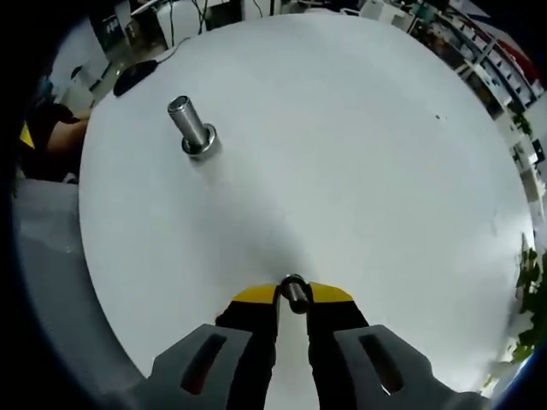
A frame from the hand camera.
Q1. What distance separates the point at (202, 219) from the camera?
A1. 143 millimeters

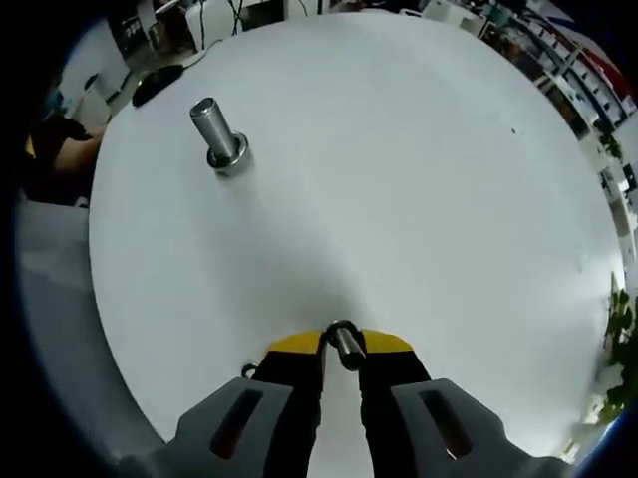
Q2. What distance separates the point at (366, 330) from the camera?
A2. 104 millimeters

